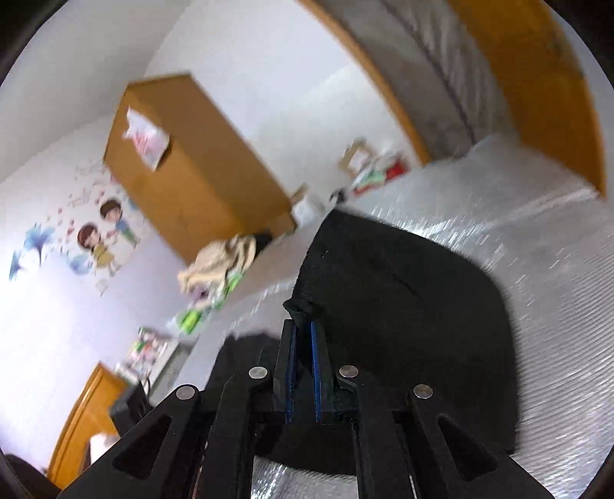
Along the viewing direction, how far away is point 182,174 in feet? A rough figure will do. Number only.
=> 4
Along the viewing direction, how far away is point 121,167 in feet? A rough figure will do. Number only.
=> 4
Along the viewing direction, how far away is point 140,309 in feet? A rough figure will do. Number only.
=> 5
